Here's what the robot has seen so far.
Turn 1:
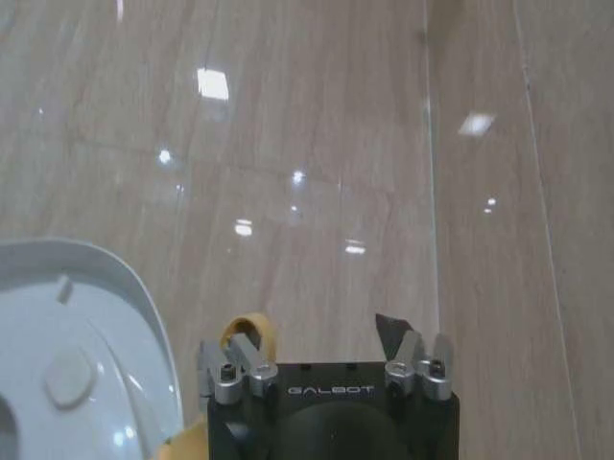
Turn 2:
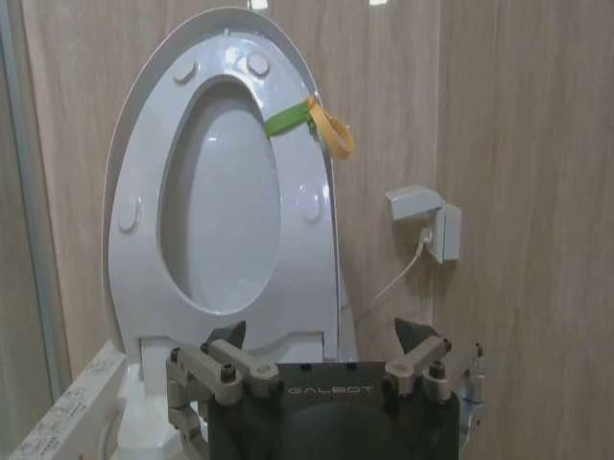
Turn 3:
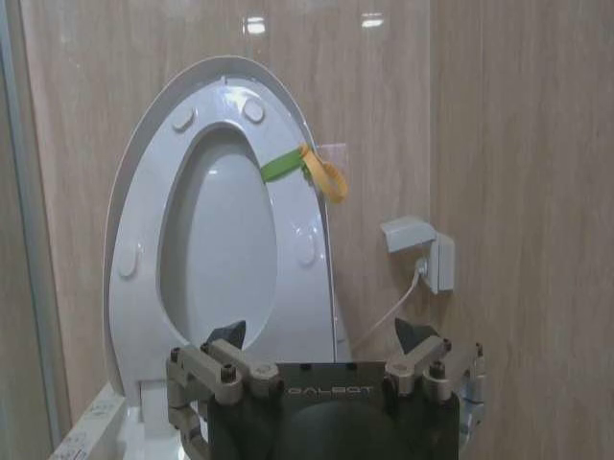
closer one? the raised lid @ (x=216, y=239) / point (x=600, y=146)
Point (x=600, y=146)

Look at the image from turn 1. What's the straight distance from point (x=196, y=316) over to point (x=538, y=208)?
Around 497 millimetres

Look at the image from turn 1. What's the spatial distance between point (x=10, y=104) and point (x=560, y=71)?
Around 900 millimetres

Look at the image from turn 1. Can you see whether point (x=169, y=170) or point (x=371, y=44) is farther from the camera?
Point (x=371, y=44)

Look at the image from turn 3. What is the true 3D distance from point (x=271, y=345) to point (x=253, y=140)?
Around 261 millimetres

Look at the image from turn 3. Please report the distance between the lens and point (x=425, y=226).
Around 718 millimetres

